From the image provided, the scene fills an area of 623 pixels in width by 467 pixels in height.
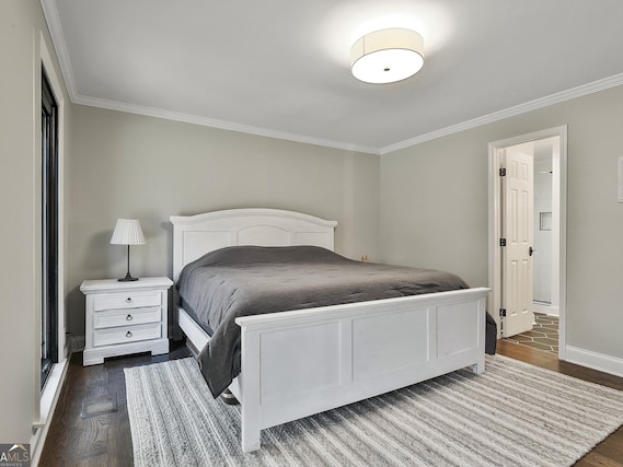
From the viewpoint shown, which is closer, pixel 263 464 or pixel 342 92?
pixel 263 464

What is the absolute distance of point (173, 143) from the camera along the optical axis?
3660mm

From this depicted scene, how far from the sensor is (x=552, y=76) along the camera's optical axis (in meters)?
2.73

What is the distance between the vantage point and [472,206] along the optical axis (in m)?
3.90

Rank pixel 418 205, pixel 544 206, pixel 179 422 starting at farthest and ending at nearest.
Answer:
1. pixel 544 206
2. pixel 418 205
3. pixel 179 422

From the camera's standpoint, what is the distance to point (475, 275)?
387cm

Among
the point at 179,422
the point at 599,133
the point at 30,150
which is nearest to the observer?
the point at 30,150

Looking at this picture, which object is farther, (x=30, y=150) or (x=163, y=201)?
(x=163, y=201)

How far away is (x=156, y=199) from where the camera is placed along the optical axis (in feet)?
11.7

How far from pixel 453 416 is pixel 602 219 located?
6.95 feet

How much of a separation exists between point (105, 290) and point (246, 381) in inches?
72.2

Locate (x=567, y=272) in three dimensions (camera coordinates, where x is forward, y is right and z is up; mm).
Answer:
(3037, 2248, -346)

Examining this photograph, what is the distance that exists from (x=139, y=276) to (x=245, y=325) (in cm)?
224

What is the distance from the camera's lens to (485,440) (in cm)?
179

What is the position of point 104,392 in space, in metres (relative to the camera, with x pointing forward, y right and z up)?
(2.34, -1.40, -1.07)

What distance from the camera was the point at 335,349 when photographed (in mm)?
1983

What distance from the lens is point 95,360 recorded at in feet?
9.30

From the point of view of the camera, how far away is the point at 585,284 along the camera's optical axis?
294cm

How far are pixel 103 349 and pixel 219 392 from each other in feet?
5.66

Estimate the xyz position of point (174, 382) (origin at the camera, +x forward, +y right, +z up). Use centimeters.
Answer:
(249, -99, -107)

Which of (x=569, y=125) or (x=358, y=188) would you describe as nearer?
(x=569, y=125)

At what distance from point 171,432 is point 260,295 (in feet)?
2.84

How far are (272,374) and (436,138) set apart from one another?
360cm
